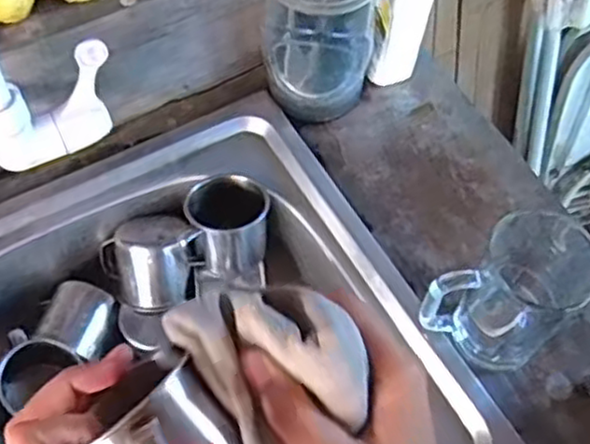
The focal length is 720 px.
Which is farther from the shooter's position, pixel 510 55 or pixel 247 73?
pixel 510 55

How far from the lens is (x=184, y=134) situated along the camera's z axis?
658 millimetres

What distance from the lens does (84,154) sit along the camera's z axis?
0.655 meters

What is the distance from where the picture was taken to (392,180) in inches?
25.41

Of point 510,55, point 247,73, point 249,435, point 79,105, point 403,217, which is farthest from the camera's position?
point 510,55

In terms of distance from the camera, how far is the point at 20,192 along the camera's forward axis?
0.639m

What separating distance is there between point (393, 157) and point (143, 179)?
22.8cm

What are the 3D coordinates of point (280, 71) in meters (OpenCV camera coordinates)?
(-0.013, -0.134, 0.637)

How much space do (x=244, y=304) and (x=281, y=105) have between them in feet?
1.346

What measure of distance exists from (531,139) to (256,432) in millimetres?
829

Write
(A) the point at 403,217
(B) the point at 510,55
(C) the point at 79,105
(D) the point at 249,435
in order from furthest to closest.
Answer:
(B) the point at 510,55, (A) the point at 403,217, (C) the point at 79,105, (D) the point at 249,435

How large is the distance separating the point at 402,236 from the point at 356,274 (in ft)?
0.181

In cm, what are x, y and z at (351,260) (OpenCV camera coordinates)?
(4.7, 3.2, 59.8)

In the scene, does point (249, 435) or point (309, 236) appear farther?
point (309, 236)

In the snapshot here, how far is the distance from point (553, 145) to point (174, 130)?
59.1 centimetres

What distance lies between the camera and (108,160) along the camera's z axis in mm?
660

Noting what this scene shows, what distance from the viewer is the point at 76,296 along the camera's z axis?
2.094ft

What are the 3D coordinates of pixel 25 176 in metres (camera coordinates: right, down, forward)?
(-0.237, -0.041, 0.638)

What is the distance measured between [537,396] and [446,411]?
0.073 metres

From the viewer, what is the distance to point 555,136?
100.0cm

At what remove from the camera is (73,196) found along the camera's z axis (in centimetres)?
62.8

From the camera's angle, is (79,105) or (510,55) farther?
(510,55)

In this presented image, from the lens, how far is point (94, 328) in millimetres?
635
